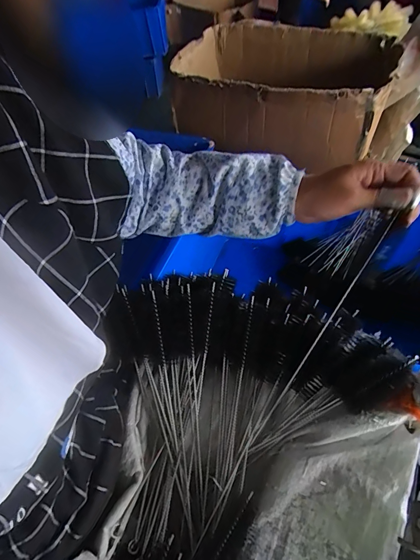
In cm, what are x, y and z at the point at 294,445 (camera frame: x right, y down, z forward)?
(9.7, 19.0, 40.8)

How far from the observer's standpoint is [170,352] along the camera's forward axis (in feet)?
1.313

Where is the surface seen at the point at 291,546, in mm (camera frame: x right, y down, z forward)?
(81, 265, 354)

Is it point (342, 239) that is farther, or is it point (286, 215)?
point (342, 239)

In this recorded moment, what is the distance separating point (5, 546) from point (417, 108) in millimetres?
1592

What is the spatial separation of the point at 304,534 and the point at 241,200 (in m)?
0.342

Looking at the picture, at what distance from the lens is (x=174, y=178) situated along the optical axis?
36.7 centimetres

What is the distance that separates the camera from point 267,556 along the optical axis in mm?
349

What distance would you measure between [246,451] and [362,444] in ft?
0.421

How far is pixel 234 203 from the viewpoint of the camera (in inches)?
14.04

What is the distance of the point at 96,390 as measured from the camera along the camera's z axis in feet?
1.265

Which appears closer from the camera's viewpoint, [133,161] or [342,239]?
[133,161]

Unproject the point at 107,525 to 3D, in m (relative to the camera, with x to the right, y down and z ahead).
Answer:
(-0.102, 0.243, 0.353)

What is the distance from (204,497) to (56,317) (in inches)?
12.40

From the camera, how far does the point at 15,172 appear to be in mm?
216

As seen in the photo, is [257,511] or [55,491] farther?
[257,511]

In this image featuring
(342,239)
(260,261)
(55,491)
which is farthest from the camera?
(260,261)

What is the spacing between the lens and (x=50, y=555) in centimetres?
31.2

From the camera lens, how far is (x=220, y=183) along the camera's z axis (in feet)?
1.187

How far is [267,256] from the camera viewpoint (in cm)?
97.5

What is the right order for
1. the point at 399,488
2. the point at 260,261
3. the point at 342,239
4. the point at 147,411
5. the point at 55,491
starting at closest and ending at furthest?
1. the point at 55,491
2. the point at 399,488
3. the point at 147,411
4. the point at 342,239
5. the point at 260,261

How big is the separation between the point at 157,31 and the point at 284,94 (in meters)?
1.556

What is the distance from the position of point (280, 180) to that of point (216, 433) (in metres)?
0.293
